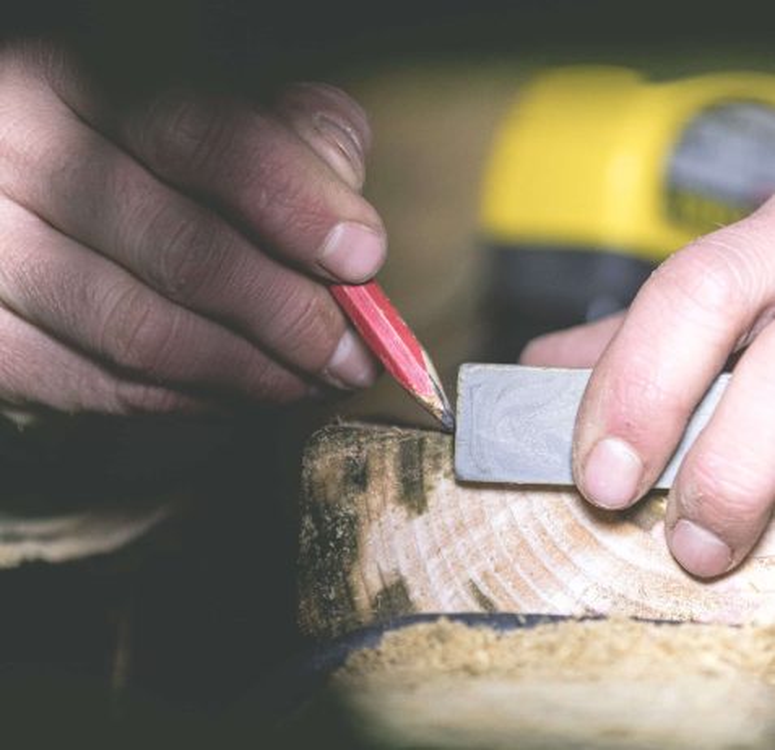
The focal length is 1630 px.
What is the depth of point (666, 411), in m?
0.272
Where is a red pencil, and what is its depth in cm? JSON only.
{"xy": [395, 346], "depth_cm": 30.2}
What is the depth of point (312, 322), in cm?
31.1
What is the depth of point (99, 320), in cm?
31.0
